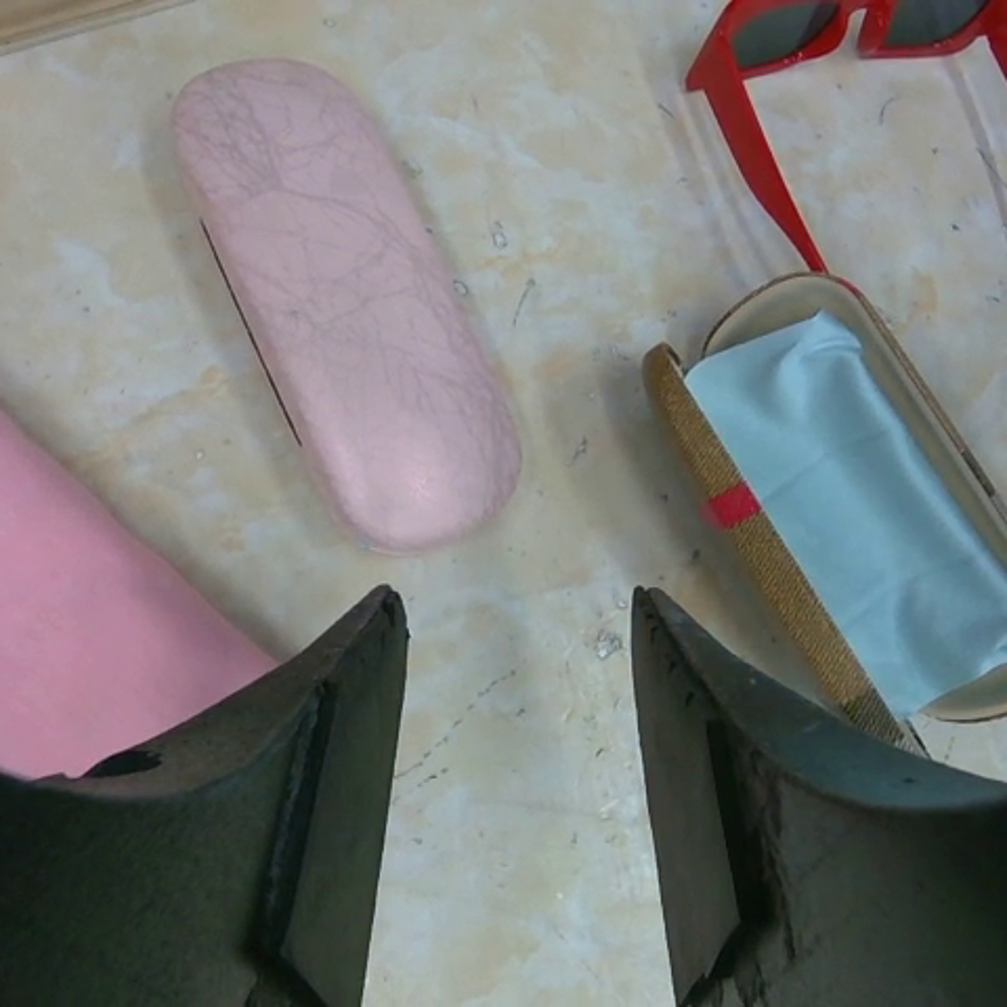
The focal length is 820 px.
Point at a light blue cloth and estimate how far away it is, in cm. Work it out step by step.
Pixel: (907, 577)
Edge pixels: (758, 337), (975, 679)
Size in pixels = √((975 - 758)² + (679 - 337)²) = 405 px
Real size ≈ 13.0 cm
Distance = focal length × real size / size in pixels = 820 × 13.0 / 405 = 26.3 cm
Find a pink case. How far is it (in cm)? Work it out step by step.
Pixel: (370, 351)
Edge pixels: (241, 64), (456, 538)
Size in pixels = √((456 - 241)² + (538 - 64)²) = 520 px
Real size ≈ 15.5 cm
Distance = focal length × real size / size in pixels = 820 × 15.5 / 520 = 24.4 cm
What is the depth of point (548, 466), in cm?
27.5
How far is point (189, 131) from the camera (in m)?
0.233
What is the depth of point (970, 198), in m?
0.344
